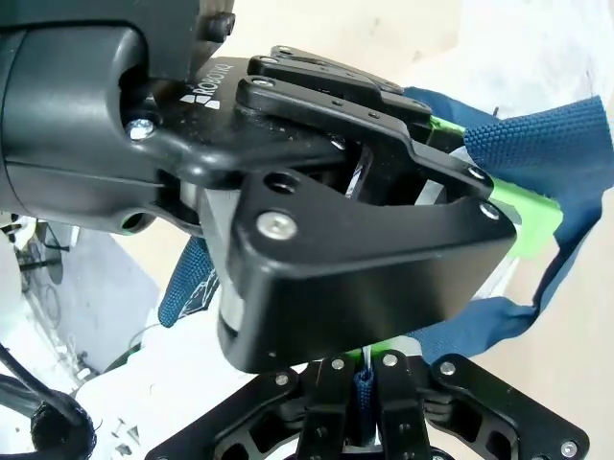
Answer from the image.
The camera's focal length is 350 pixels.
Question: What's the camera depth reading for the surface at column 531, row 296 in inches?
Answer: 11.4 inches

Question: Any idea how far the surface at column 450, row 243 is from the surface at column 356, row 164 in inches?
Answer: 1.4 inches

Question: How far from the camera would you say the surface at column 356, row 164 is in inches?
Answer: 3.8 inches

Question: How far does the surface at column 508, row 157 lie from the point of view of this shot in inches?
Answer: 4.6 inches

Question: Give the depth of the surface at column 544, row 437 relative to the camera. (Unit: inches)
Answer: 2.4 inches

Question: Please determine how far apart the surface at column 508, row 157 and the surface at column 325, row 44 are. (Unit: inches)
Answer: 12.2 inches

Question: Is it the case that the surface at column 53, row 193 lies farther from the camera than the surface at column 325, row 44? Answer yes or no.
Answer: no

